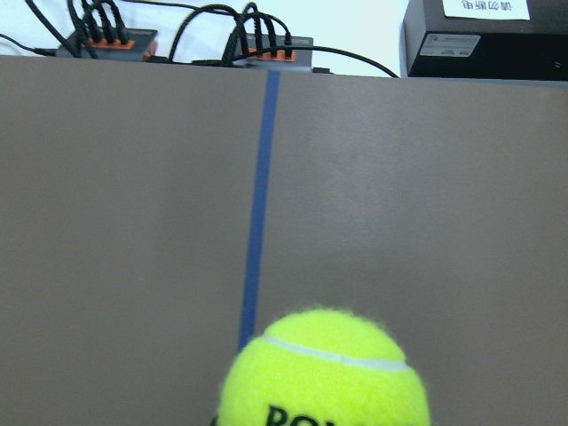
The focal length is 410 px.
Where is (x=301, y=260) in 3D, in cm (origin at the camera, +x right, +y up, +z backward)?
(1.3, -3.2, -27.7)

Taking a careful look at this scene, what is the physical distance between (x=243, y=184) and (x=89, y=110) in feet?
0.44

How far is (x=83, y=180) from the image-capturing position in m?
0.30

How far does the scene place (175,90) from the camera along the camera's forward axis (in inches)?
12.41

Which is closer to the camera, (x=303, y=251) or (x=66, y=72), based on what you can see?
(x=303, y=251)

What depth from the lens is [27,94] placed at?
31.8 centimetres

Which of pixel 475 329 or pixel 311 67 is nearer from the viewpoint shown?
pixel 475 329

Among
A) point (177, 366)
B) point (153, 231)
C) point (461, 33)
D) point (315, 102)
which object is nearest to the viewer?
point (177, 366)

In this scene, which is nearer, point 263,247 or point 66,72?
point 263,247

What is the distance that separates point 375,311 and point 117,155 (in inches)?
8.38

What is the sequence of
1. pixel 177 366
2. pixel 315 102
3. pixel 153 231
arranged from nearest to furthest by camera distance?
pixel 177 366 < pixel 153 231 < pixel 315 102

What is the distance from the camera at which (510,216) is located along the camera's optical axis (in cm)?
28.4

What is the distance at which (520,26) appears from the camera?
14.81 inches

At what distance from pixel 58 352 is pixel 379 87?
0.29m

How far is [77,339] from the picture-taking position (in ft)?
0.87

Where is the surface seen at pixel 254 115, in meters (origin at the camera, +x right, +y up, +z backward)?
(-0.021, 0.072, -0.309)

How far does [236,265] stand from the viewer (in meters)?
0.28

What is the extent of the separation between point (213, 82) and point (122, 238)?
134 mm

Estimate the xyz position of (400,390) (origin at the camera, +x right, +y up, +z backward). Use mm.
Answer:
(38, -58, -133)

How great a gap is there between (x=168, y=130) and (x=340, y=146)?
128mm

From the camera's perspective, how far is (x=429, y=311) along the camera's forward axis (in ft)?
0.87

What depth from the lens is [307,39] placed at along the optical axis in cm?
43.7

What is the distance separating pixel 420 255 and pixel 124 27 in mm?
370
